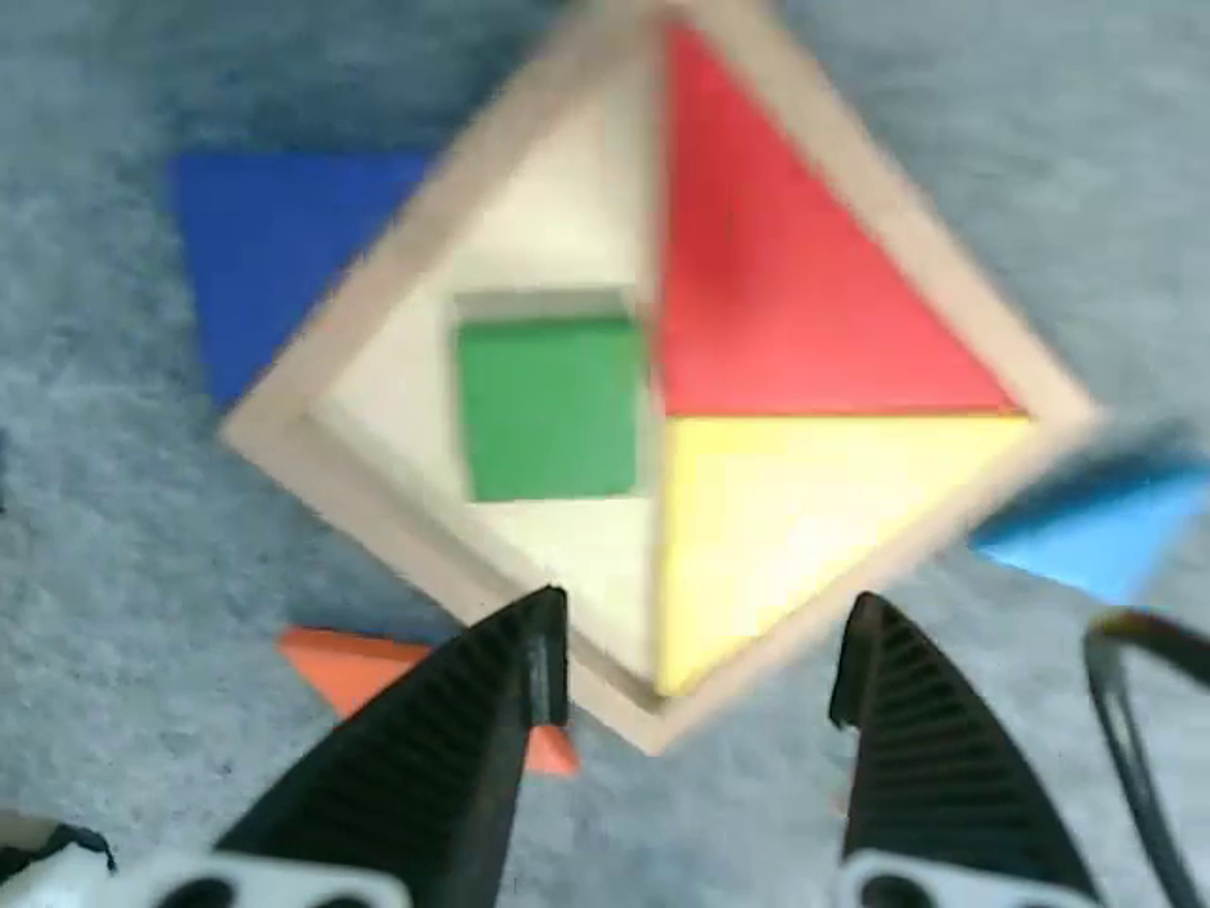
Does a 0.08 m opening suffice to grasp the green square across its width? Answer yes or no.
=> Yes.
